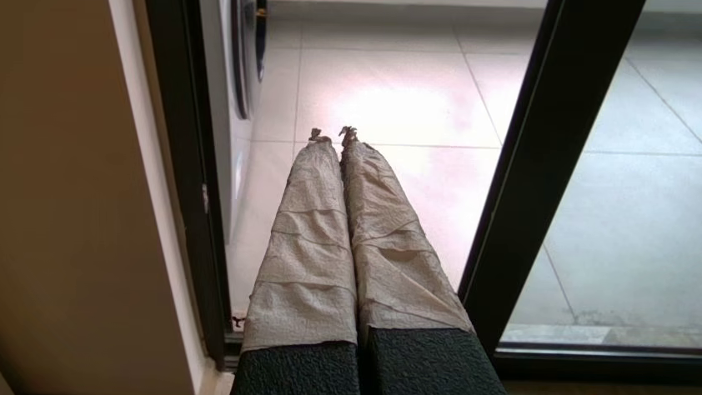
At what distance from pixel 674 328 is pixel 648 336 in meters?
0.060

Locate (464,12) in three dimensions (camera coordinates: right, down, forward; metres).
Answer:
(0.480, -0.802, 2.399)

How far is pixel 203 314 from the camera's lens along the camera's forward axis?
951 mm

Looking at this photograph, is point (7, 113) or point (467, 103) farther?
point (467, 103)

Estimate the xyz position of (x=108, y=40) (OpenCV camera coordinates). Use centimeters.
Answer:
(-22.3, -14.5, 47.5)

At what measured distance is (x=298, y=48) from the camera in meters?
2.113

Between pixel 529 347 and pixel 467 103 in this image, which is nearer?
pixel 529 347

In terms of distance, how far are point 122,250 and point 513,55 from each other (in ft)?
6.123

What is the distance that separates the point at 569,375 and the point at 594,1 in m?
0.822

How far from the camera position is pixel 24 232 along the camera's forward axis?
2.156 feet

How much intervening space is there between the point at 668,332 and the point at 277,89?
134.2cm

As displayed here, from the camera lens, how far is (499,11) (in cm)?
239.7

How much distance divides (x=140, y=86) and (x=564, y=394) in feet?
3.208

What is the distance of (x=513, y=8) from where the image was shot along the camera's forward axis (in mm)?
2397

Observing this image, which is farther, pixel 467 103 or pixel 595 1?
pixel 467 103

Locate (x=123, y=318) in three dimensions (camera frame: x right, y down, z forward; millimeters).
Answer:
(-344, 183, 790)

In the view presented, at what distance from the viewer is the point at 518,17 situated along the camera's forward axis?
242.1cm

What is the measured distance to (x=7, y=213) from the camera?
63.3 centimetres

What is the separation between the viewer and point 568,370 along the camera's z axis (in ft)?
3.694

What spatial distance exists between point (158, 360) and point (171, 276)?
0.710 ft

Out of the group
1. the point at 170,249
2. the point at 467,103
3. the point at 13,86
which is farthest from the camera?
the point at 467,103

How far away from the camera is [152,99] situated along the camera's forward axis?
615mm

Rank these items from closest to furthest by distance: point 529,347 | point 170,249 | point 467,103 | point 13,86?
point 13,86
point 170,249
point 529,347
point 467,103
